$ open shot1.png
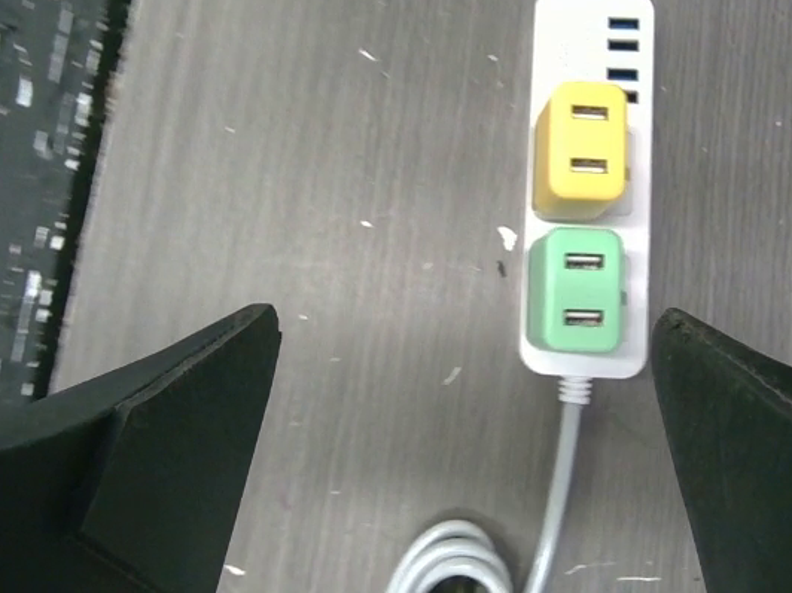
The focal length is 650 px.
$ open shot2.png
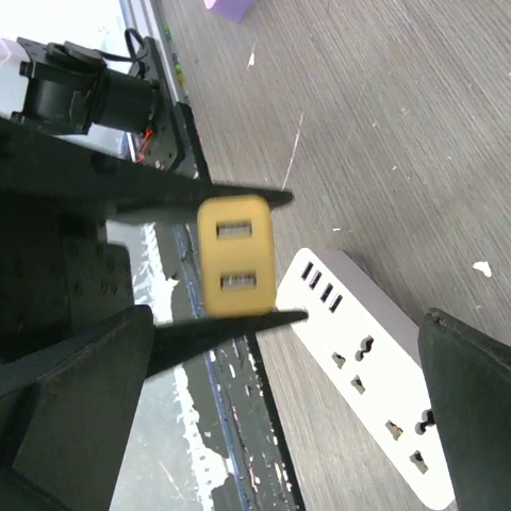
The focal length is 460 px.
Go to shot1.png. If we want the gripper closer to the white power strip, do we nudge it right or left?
right
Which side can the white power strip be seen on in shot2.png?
right
